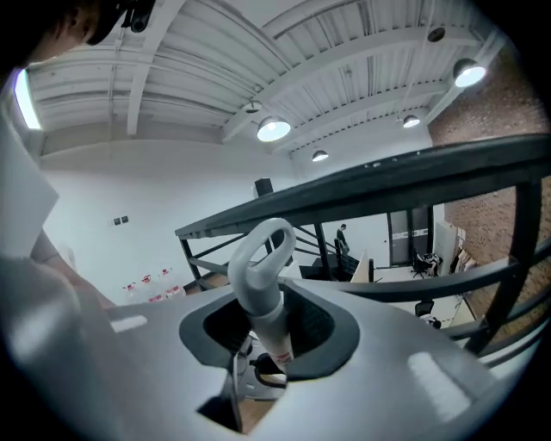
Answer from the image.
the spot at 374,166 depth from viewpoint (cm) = 13.8
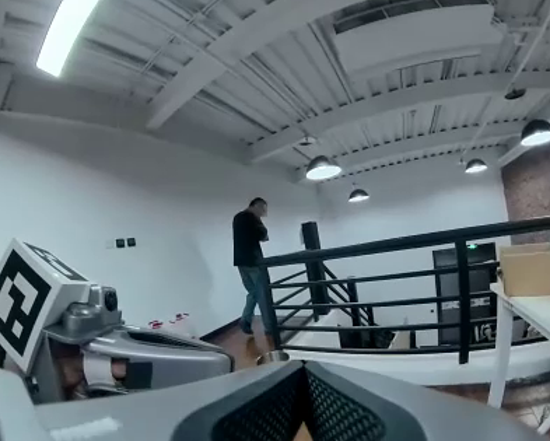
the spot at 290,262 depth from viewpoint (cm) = 155.8
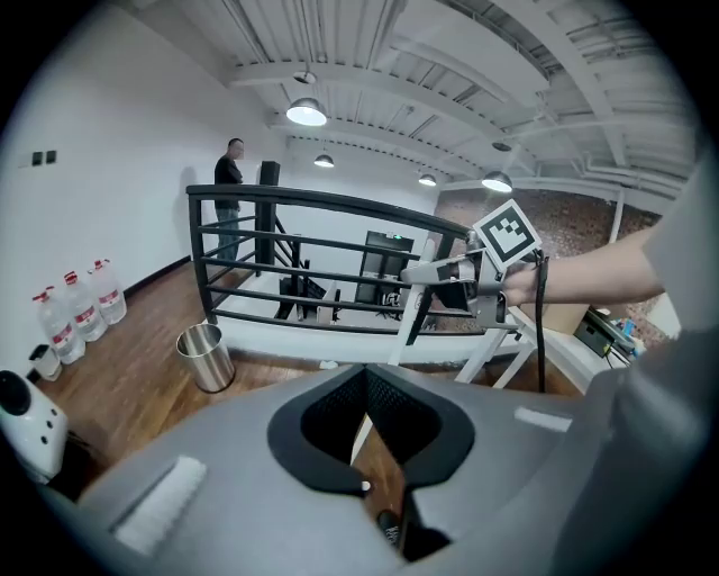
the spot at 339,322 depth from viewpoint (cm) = 575.5
